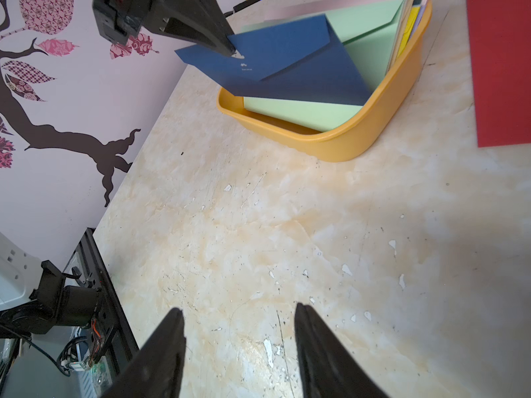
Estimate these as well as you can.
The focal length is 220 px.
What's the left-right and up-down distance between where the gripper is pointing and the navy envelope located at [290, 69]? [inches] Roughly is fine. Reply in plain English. The offset is 2 inches to the right and 4 inches up.
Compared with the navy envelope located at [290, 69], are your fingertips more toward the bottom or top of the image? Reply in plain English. The fingertips are closer to the bottom edge than the navy envelope located at [290, 69].
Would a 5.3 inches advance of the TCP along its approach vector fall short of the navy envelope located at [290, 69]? yes
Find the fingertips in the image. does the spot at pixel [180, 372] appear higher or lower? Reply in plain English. The spot at pixel [180, 372] is lower in the image.
